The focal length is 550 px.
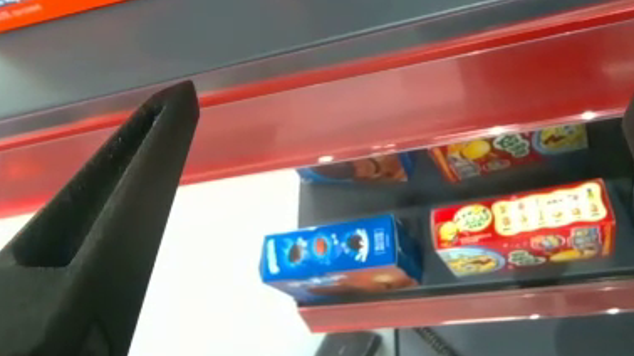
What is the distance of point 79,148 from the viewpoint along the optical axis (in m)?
0.238

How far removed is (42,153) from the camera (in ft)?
0.797

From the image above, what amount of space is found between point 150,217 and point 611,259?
48.3 centimetres

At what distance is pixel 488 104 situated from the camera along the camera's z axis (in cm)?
19.0

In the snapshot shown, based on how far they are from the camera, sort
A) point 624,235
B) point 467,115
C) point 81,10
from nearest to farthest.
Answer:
1. point 467,115
2. point 81,10
3. point 624,235

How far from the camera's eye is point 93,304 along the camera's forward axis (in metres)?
0.085

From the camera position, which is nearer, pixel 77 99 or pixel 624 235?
pixel 77 99

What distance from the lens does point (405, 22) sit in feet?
0.609

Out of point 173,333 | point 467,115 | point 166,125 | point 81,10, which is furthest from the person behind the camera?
point 173,333

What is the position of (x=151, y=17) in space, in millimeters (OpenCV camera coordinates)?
(-71, -69, 238)

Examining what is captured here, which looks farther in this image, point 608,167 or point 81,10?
point 608,167

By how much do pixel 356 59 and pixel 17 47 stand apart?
16.8cm

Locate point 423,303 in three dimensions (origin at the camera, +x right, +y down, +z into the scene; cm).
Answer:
(10.4, 12.1, 53.7)

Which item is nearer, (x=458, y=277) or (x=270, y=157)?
(x=270, y=157)

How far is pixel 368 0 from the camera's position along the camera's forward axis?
0.198m

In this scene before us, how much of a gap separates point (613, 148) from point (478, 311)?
0.206 metres

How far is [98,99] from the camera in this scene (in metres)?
0.229

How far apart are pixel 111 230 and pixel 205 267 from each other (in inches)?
48.11

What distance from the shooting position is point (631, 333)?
0.746m

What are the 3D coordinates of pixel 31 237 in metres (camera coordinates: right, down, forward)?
(-0.043, 0.009, 0.088)

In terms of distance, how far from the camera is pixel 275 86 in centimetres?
20.3

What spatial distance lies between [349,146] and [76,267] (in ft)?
0.460

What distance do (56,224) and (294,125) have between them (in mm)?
128
